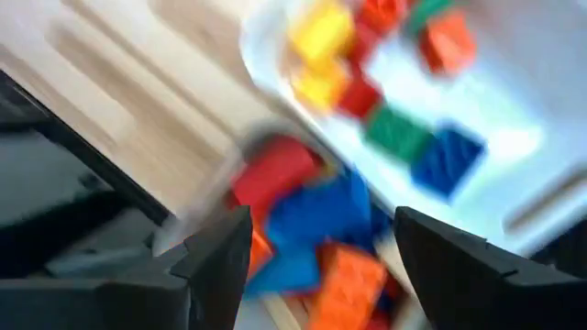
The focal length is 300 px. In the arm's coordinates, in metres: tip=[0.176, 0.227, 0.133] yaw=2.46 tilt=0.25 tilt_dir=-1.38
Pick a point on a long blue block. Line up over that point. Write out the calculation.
Long blue block: at (325, 210)
Spot straight below the gripper: (342, 170)
Error right in the picture ≈ -0.009 m
Error up in the picture ≈ -0.021 m
Picture right, in the arm's axes = (cos(yaw), sin(yaw)) = (cos(2.46), sin(2.46)) = (-0.777, 0.630)
Picture up, in the arm's axes = (-sin(yaw), cos(yaw)) = (-0.630, -0.777)
Move = error right × picture right + error up × picture up = -0.009 × (-0.777, 0.630) + (-0.021) × (-0.630, -0.777) = (0.020, 0.011) m
New position = tip + move = (0.176, 0.227) + (0.020, 0.011) = (0.196, 0.238) m
Length of the move = √(0.020² + 0.011²) = 0.023 m
Lined up to begin with (within 0.02 m)? 0.023 ≥ 0.02, so no
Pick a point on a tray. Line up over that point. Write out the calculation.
Tray: at (518, 203)
Spot straight below the gripper: (342, 170)
Error right in the picture ≈ 0.112 m
Error up in the picture ≈ -0.019 m
Picture right, in the arm's axes = (cos(yaw), sin(yaw)) = (cos(2.46), sin(2.46)) = (-0.777, 0.630)
Picture up, in the arm's axes = (-sin(yaw), cos(yaw)) = (-0.630, -0.777)
Move = error right × picture right + error up × picture up = 0.112 × (-0.777, 0.630) + (-0.019) × (-0.630, -0.777) = (-0.075, 0.085) m
New position = tip + move = (0.176, 0.227) + (-0.075, 0.085) = (0.101, 0.312) m
Length of the move = √((-0.075)² + 0.085²) = 0.113 m
Lined up to begin with (within 0.02 m)? 0.113 ≥ 0.02, so no
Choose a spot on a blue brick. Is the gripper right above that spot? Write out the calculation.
Blue brick: at (453, 151)
Spot straight below the gripper: (342, 170)
Error right in the picture ≈ 0.078 m
Error up in the picture ≈ 0.009 m
Picture right, in the arm's axes = (cos(yaw), sin(yaw)) = (cos(2.46), sin(2.46)) = (-0.777, 0.630)
Picture up, in the arm's axes = (-sin(yaw), cos(yaw)) = (-0.630, -0.777)
Move = error right × picture right + error up × picture up = 0.078 × (-0.777, 0.630) + 0.009 × (-0.630, -0.777) = (-0.066, 0.042) m
New position = tip + move = (0.176, 0.227) + (-0.066, 0.042) = (0.110, 0.269) m
Length of the move = √((-0.066)² + 0.042²) = 0.078 m
Lined up (within 0.02 m)? 0.078 ≥ 0.02, so no
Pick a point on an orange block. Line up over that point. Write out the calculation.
Orange block: at (447, 41)
Spot straight below the gripper: (342, 170)
Error right in the picture ≈ 0.064 m
Error up in the picture ≈ 0.083 m
Picture right, in the arm's axes = (cos(yaw), sin(yaw)) = (cos(2.46), sin(2.46)) = (-0.777, 0.630)
Picture up, in the arm's axes = (-sin(yaw), cos(yaw)) = (-0.630, -0.777)
Move = error right × picture right + error up × picture up = 0.064 × (-0.777, 0.630) + 0.083 × (-0.630, -0.777) = (-0.102, -0.024) m
New position = tip + move = (0.176, 0.227) + (-0.102, -0.024) = (0.074, 0.203) m
Length of the move = √((-0.102)² + (-0.024)²) = 0.105 m
Lined up to begin with (within 0.02 m)? 0.105 ≥ 0.02, so no
